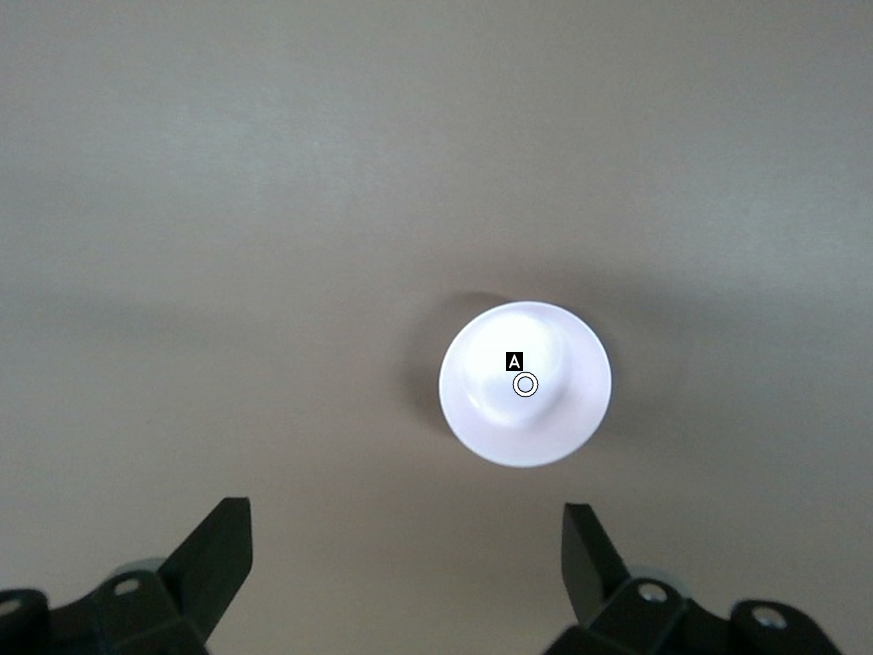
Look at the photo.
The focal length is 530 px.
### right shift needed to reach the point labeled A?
Yep

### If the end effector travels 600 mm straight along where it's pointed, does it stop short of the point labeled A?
Nope

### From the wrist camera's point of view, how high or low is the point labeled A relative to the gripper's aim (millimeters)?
Up 2 mm

